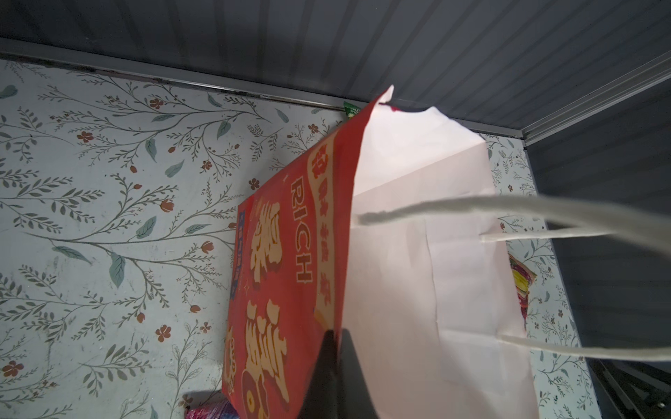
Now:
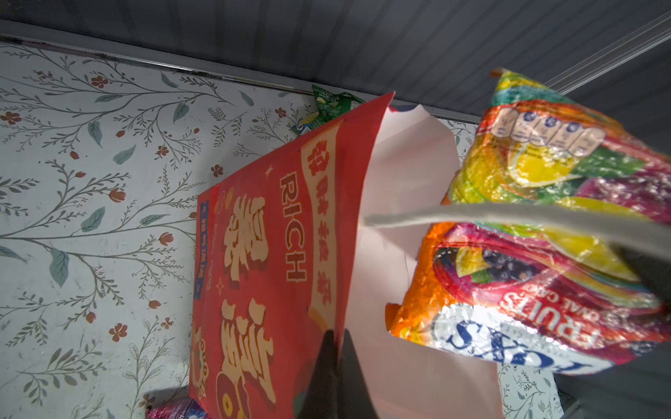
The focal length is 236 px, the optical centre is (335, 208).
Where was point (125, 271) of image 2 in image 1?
[171, 276]
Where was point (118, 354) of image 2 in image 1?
[162, 354]
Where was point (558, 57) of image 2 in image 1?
[602, 68]
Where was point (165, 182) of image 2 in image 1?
[208, 194]
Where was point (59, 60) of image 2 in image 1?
[125, 85]
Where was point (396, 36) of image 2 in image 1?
[429, 53]
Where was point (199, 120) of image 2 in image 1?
[239, 136]
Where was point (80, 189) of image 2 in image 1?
[137, 199]
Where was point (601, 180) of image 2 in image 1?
moved
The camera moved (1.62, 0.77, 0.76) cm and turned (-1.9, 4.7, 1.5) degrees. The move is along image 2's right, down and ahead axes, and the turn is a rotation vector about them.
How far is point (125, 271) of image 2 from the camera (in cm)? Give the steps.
Match in image 1: (171, 276)
Lens distortion: small
With the camera's turn undone = (171, 276) rotated by (1.9, -4.7, -1.5) degrees = (144, 276)
Disparity in x = 144 - 125 = 19 px
Pixels from centre = 144 - 335 = -191 px
Depth = (focal length * move right - pixels from centre * move ahead) / disparity = (236 * 1.62 - (-191) * 0.76) / 19 = (382.32 - (-145.16)) / 19 = 527.48 / 19 = 27.8 cm
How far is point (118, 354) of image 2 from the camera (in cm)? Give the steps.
Match in image 1: (162, 354)
Lens distortion: small, but non-square pixels can throw off triangulation
Depth: about 26.1 cm
